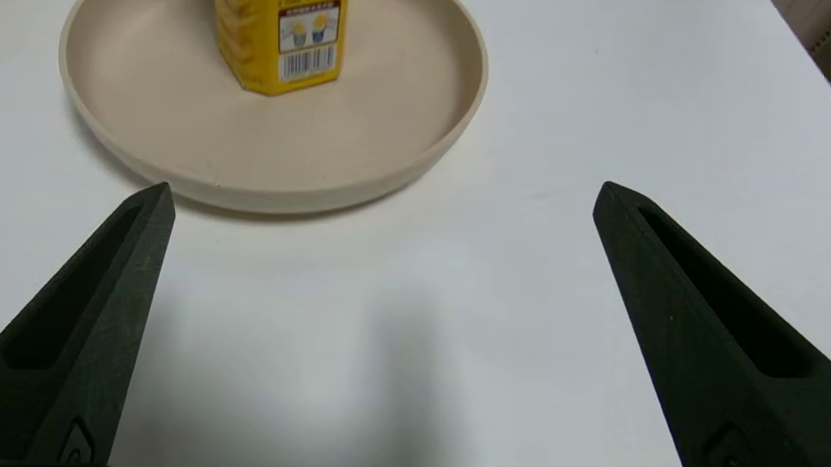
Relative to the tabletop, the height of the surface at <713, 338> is 13.7 cm.
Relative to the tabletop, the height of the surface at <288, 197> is 2.8 cm.
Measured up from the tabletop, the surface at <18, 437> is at 13.5 cm.
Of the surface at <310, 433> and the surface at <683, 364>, the surface at <310, 433> is lower.
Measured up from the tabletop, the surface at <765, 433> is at 13.9 cm.
